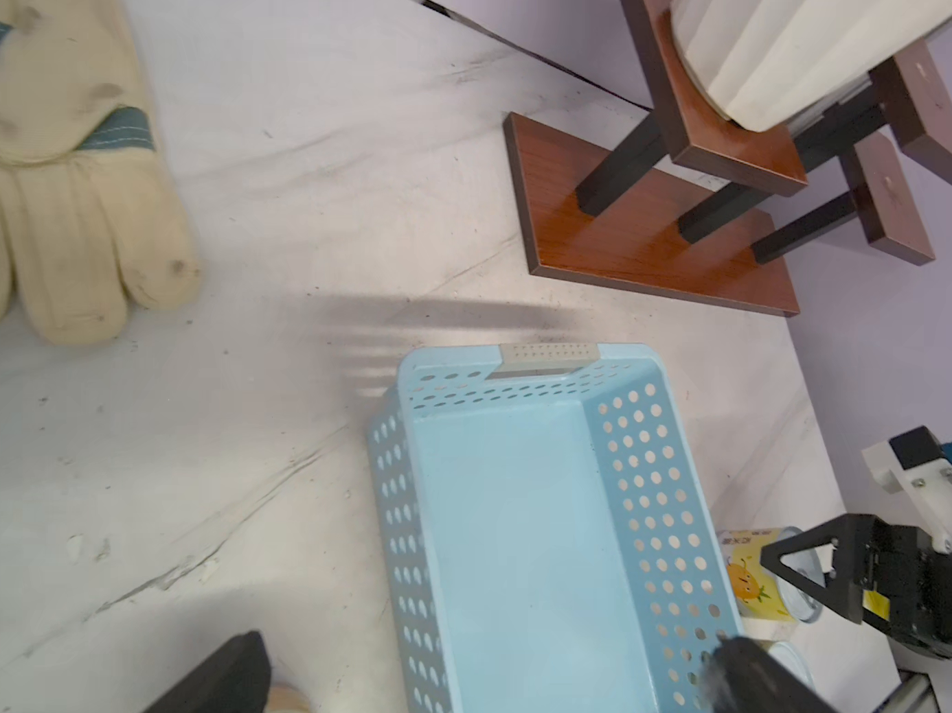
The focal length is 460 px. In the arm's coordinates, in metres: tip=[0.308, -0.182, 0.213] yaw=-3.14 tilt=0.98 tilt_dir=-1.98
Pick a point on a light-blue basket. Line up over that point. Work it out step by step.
Light-blue basket: at (653, 495)
Where the gripper would land: (309, 629)
Error right in the picture ~ 0.225 m
Error up in the picture ~ 0.083 m
Picture right, in the arm's axes = (cos(yaw), sin(yaw)) = (cos(-3.14), sin(-3.14)) = (-1.000, -0.002)
Picture up, in the arm's axes = (-sin(yaw), cos(yaw)) = (0.002, -1.000)
Move = error right * picture right + error up * picture up = 0.225 * (-1.000, -0.002) + 0.083 * (0.002, -1.000) = (-0.225, -0.083) m
Goal = tip + move = (0.308, -0.182) + (-0.225, -0.083) = (0.083, -0.265) m
Length of the move = sqrt((-0.225)**2 + (-0.083)**2) = 0.240 m
Lined up already (within 0.02 m)? 0.240 >= 0.02, so no
